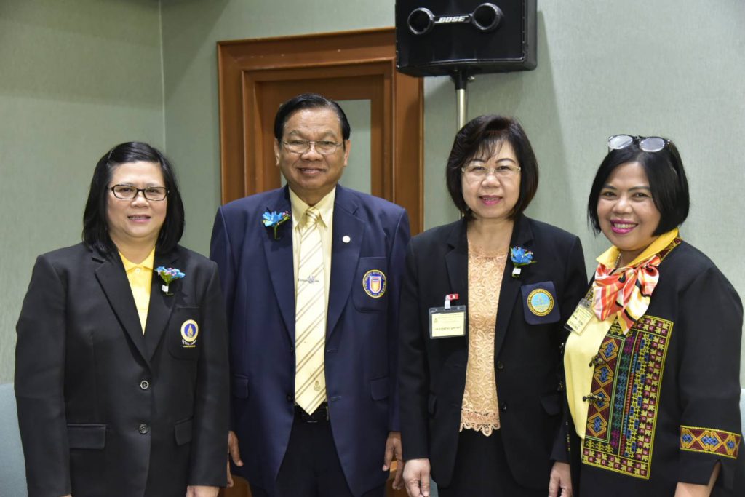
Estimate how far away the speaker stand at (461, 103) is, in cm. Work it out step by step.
Edges: (458, 69), (463, 126)
True span ≈ 26.3 cm
Span in the image = sqrt((463 - 458)^2 + (126 - 69)^2) = 57 px
Focal length ≈ 750 px
Depth = focal length * true span / span in the image = 750 * 26.3 / 57 = 346.1 cm
